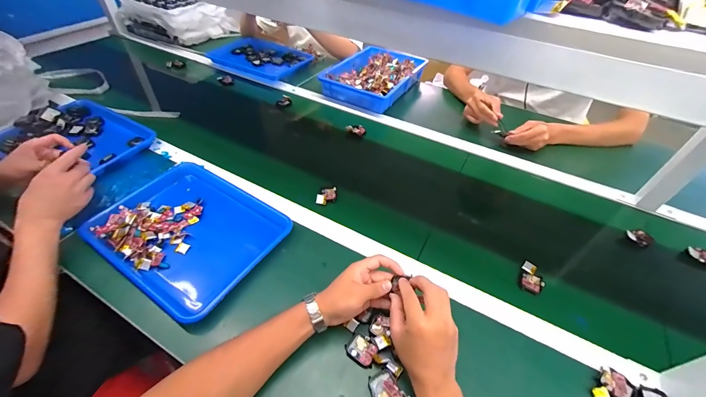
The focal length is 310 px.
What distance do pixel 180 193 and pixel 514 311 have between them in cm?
71.4

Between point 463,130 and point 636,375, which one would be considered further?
point 463,130

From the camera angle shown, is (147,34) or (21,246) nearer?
(21,246)

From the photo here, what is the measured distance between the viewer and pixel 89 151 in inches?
29.62

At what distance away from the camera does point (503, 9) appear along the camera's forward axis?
0.252 meters

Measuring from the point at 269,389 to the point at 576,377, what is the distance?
0.439 m

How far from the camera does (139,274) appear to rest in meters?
0.536

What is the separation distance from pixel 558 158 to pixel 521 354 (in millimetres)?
600

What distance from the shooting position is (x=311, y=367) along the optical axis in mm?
442

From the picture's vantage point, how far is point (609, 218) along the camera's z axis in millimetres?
780

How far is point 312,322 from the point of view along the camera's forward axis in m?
0.433

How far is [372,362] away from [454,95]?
0.890 m

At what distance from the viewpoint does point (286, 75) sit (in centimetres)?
104.9

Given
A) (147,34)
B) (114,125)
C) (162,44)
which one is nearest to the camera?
(114,125)

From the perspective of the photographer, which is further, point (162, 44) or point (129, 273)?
point (162, 44)

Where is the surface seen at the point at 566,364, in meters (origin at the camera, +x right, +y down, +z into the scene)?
(0.320, 0.249, 0.462)

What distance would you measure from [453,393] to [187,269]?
1.539ft

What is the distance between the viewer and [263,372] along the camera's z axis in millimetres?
412

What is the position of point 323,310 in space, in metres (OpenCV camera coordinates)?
(-0.041, 0.159, 0.437)

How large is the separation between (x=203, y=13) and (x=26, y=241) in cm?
105.2

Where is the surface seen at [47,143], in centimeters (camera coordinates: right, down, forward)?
(-58.2, -10.5, 58.7)

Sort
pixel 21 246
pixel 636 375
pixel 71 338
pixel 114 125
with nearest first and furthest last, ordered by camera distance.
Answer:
pixel 636 375 → pixel 21 246 → pixel 71 338 → pixel 114 125

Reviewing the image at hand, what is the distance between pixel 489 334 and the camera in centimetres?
52.2
